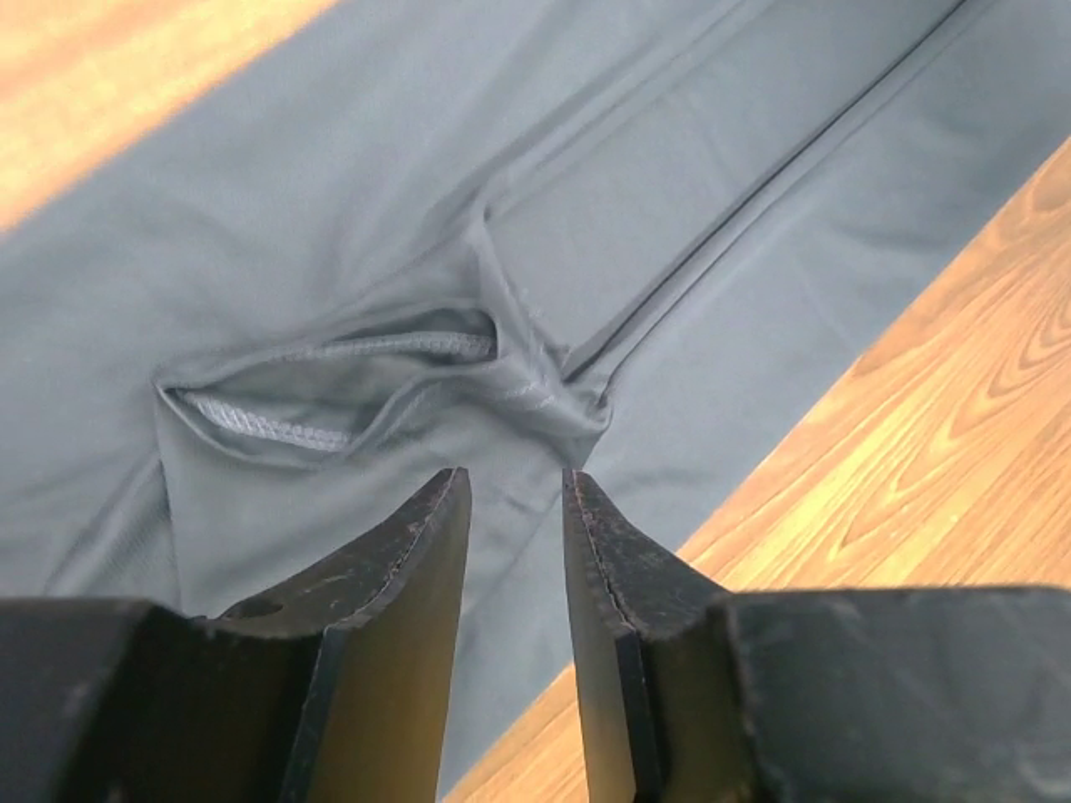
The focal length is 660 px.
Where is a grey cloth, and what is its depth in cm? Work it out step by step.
Pixel: (514, 241)
Opposite edges: (275, 50), (734, 485)
Span in pixels = √((734 − 275)² + (485 − 50)²) = 632 px
Actual span ≈ 24.2 cm
Distance = focal length × actual span ÷ span in pixels = 660 × 24.2 ÷ 632 = 25.3 cm
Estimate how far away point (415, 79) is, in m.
0.230
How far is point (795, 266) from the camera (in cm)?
29.5
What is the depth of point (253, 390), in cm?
21.7
